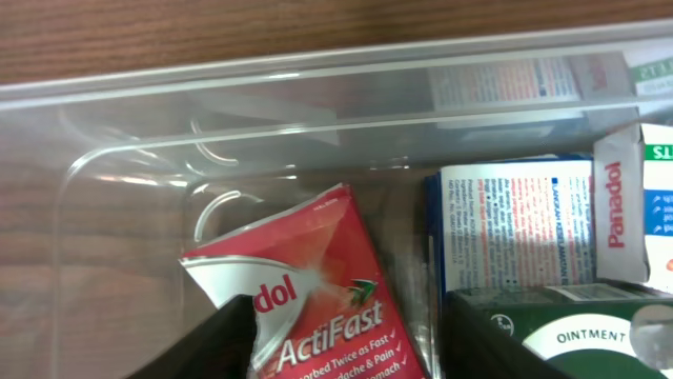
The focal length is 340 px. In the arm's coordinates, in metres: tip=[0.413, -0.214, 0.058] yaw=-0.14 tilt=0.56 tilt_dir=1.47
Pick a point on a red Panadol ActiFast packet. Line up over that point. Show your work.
Red Panadol ActiFast packet: pixel (296, 259)
Spot straight below the gripper: (338, 295)
Offset right in the image ≈ -0.015 m
Offset up in the image ≈ 0.011 m
Image right, in the arm's axes = (cos(yaw), sin(yaw)) = (cos(-0.14), sin(-0.14)) = (0.990, -0.140)
Image up, in the arm's axes = (-sin(yaw), cos(yaw)) = (0.140, 0.990)
Move = offset right × image right + offset up × image up = -0.015 × (0.990, -0.140) + 0.011 × (0.140, 0.990) = (-0.013, 0.013) m
Target = tip + move = (0.413, -0.214) + (-0.013, 0.013) = (0.400, -0.201) m
Distance to move = √((-0.013)² + 0.013²) = 0.018 m
Lined up already (within 0.02 m)? 0.018 < 0.02, so yes
